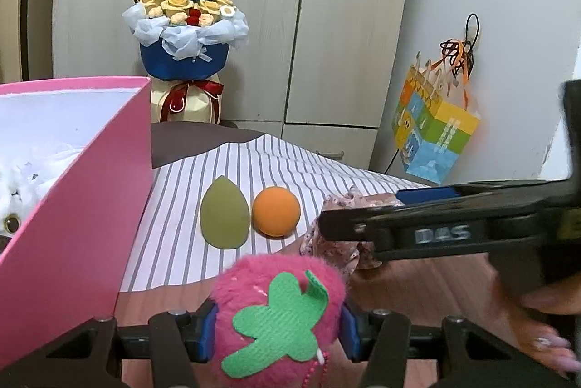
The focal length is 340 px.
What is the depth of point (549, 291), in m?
0.119
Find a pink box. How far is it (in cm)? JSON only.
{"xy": [59, 274], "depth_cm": 11.4}
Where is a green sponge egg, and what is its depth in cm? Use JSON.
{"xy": [223, 209], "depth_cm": 25.1}
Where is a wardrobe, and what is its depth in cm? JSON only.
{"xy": [321, 3], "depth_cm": 83.2}
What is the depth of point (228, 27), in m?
0.607
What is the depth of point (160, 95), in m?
0.698
